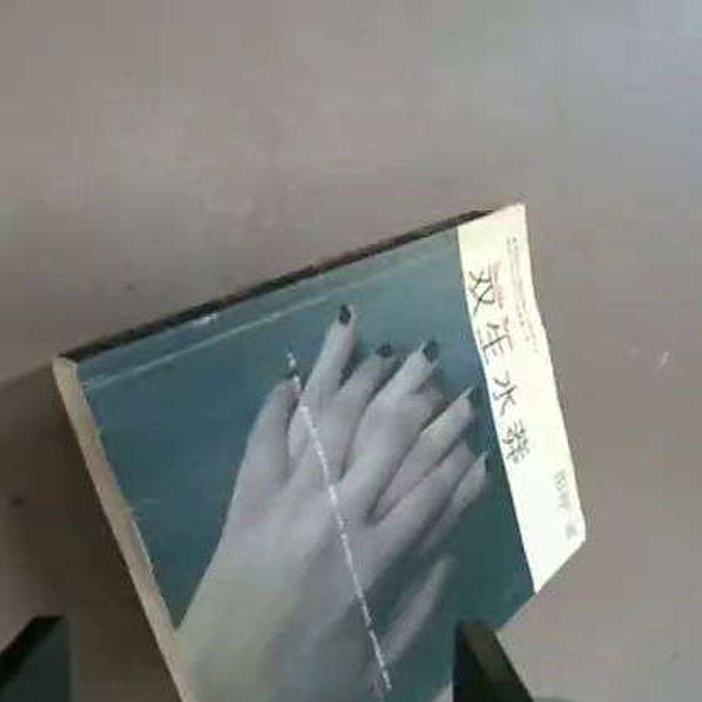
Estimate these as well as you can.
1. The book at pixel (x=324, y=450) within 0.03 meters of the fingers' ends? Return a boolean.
false
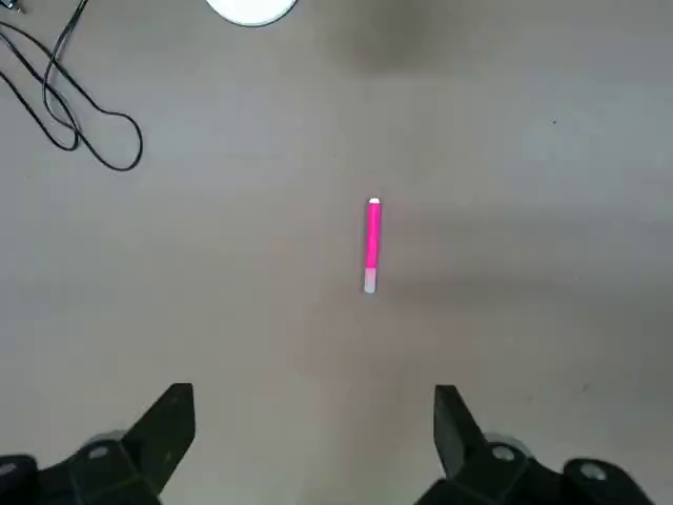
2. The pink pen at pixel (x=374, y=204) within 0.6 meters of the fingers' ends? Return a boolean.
true
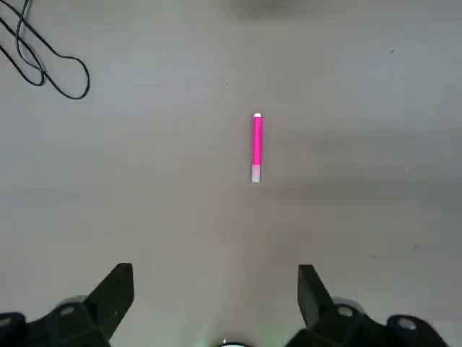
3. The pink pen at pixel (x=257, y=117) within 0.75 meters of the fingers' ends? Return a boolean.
true
